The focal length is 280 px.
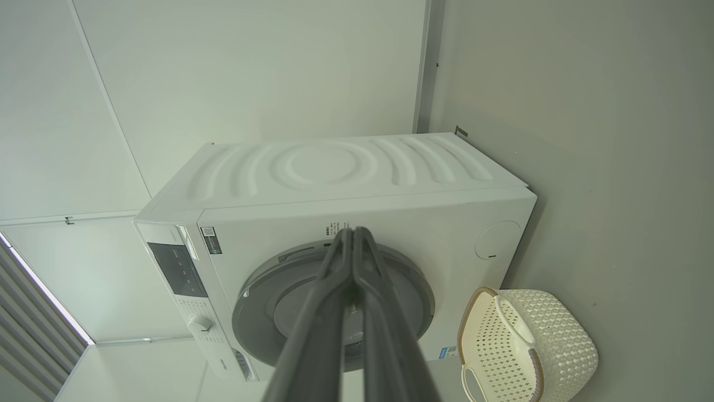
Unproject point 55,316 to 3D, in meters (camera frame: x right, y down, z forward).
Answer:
(-1.605, 0.503, 1.370)

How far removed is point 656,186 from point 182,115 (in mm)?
1323

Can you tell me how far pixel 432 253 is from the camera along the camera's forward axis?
62.8cm

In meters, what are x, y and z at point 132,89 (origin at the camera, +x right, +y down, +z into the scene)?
(-0.811, -0.477, 0.957)

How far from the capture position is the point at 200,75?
967mm

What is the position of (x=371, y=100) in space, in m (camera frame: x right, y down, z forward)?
(0.058, -0.481, 1.084)

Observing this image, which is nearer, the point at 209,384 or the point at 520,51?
the point at 520,51

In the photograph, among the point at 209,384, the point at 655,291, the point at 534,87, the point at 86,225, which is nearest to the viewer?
the point at 655,291

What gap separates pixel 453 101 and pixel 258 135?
76.6cm

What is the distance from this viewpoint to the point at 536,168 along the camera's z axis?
62.6cm

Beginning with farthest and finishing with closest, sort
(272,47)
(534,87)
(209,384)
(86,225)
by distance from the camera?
1. (209,384)
2. (86,225)
3. (272,47)
4. (534,87)

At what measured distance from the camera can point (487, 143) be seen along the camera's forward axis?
2.684 feet

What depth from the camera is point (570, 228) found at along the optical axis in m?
0.544

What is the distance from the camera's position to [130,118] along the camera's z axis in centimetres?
100.1

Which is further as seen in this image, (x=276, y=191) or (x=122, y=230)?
(x=122, y=230)

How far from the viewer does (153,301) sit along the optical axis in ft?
4.739

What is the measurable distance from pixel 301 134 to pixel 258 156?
13.88 inches

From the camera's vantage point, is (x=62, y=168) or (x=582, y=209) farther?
(x=62, y=168)

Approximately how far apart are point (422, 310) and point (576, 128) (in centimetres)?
50.0

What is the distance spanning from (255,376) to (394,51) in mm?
1202

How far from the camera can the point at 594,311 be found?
0.494 meters

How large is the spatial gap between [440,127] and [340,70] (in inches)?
18.14

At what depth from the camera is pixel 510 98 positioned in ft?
2.331
